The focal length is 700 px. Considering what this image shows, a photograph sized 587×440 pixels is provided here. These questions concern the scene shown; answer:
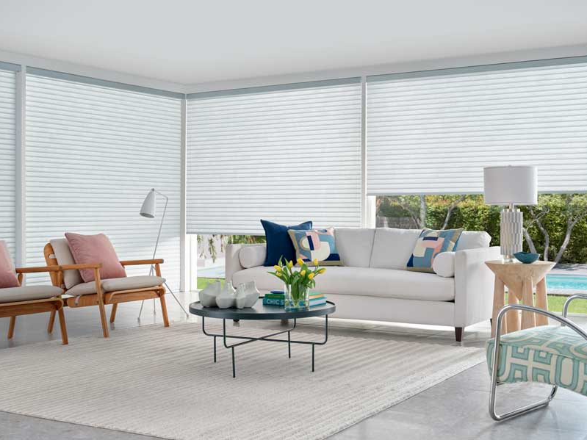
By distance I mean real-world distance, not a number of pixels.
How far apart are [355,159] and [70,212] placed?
322 cm

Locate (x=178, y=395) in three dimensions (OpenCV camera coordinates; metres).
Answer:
(-0.63, 0.95, 3.81)

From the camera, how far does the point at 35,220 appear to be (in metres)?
7.41

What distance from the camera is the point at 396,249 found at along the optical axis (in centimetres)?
639

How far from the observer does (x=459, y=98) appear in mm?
7301

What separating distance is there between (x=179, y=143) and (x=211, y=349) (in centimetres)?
440

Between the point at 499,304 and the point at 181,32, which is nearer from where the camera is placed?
the point at 499,304

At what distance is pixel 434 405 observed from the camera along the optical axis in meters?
3.61

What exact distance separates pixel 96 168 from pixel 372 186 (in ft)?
10.3

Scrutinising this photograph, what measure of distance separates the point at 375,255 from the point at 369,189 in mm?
1421

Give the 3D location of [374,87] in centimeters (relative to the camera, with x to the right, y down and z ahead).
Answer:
(90, -147, 774)

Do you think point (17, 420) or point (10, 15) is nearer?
point (17, 420)

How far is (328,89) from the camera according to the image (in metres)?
8.03

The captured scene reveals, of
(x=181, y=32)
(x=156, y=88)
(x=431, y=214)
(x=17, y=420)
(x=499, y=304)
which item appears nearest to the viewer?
(x=17, y=420)

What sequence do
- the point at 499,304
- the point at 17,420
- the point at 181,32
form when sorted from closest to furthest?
the point at 17,420 → the point at 499,304 → the point at 181,32

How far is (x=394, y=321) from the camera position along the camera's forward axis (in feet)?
18.8

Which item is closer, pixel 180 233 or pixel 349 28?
pixel 349 28

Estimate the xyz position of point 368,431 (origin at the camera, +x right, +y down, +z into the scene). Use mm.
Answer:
(338, 955, 3151)

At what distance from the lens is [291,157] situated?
325 inches

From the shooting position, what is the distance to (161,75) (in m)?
8.37

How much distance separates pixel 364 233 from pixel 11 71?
157 inches

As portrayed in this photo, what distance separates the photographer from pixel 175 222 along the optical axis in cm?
895

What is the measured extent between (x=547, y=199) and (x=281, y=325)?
7479mm
